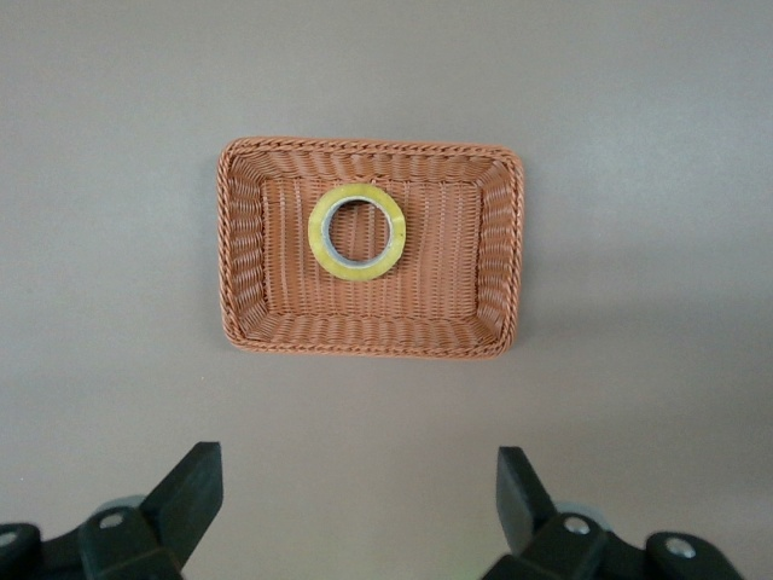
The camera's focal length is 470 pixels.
Can I get the width of the tape at (x=356, y=231)?
(1) 11 cm
(2) 21 cm
(3) 6 cm
(4) 3 cm
1
How long would a straight line from the basket at (x=515, y=253) to the tape at (x=356, y=231) be?
(1) 11 cm
(2) 19 cm
2
